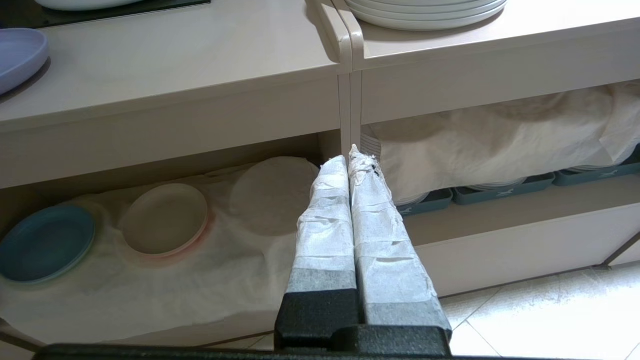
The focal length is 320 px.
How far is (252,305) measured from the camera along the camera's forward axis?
752mm

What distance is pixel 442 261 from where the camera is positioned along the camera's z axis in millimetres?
811

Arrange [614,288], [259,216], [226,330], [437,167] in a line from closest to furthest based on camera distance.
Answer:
[437,167]
[259,216]
[226,330]
[614,288]

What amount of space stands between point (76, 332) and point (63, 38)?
2.122ft

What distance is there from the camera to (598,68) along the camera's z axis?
452 millimetres

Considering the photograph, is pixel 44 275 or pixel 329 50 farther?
pixel 44 275

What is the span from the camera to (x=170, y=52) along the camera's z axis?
1.378ft

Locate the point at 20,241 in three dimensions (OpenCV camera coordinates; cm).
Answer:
(-68.9, 13.5, 73.7)

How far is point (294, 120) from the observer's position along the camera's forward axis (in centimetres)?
42.4

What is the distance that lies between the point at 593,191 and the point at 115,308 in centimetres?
117.2

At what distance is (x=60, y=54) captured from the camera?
44.7cm

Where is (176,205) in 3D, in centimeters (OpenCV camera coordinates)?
(-35.2, 5.5, 78.7)

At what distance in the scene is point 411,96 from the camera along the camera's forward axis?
1.401 ft

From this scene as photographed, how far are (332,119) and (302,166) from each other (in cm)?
39.7

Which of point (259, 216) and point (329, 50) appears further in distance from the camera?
point (259, 216)

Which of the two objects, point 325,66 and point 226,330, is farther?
point 226,330

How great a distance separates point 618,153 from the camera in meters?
0.746

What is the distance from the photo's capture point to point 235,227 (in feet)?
2.414

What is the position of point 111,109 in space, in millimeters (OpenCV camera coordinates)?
(-232, -82, 357)

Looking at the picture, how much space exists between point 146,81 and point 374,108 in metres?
0.283

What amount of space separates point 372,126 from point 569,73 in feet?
1.065

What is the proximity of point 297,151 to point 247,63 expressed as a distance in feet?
1.706

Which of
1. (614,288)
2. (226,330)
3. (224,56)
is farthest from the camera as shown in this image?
(614,288)
